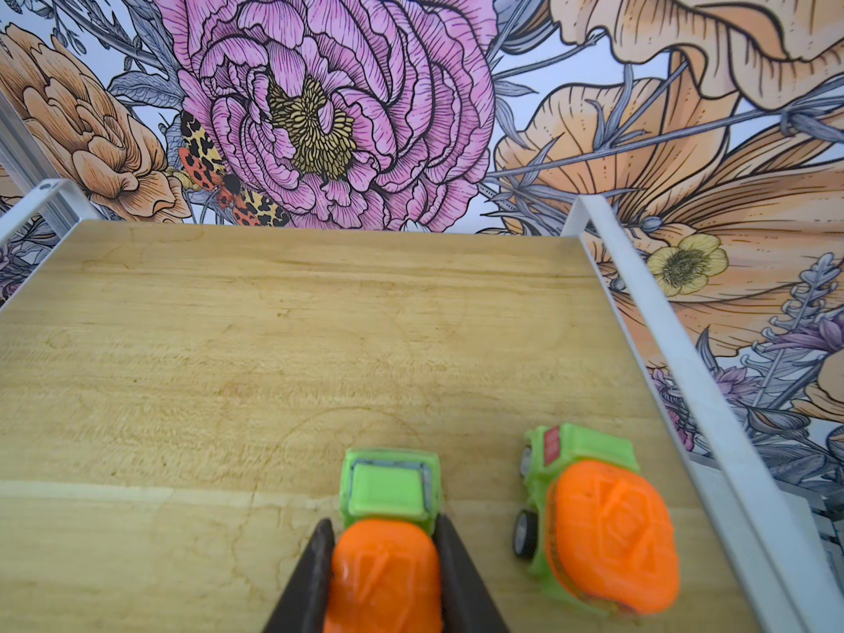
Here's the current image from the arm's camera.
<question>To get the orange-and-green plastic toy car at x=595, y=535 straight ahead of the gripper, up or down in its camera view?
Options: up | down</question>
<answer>up</answer>
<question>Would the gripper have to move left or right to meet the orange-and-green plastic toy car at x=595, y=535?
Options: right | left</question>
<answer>right</answer>
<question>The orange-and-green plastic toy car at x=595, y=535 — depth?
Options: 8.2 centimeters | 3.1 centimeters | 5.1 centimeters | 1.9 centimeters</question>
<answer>8.2 centimeters</answer>
